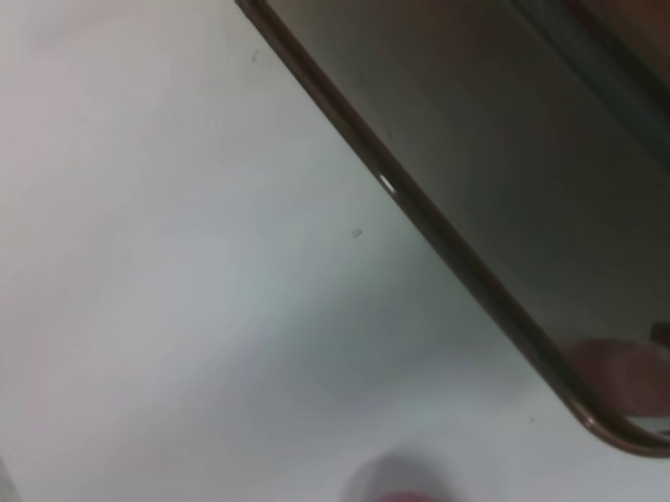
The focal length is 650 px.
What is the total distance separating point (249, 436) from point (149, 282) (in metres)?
0.094

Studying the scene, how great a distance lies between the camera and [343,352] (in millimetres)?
330

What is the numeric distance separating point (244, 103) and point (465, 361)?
177mm

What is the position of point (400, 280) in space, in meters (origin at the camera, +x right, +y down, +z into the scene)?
(0.042, 0.018, 0.333)

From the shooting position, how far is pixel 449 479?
31.6 centimetres

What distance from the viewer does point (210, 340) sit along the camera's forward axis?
33.5 centimetres

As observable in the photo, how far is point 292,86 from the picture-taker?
1.140 feet

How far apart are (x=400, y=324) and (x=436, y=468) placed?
0.071 metres

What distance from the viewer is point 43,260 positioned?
1.128ft

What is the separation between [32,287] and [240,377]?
0.119m

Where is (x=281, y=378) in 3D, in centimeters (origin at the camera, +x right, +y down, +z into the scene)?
(-1.9, 6.8, 33.1)

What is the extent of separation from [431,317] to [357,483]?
0.293 feet

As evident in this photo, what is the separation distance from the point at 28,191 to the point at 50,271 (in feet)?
0.147

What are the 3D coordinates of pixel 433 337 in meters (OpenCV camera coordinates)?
(0.059, 0.047, 0.329)

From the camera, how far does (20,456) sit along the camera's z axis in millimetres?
336

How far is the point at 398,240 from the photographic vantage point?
33.6 centimetres

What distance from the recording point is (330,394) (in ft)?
1.075

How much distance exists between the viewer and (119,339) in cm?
33.8
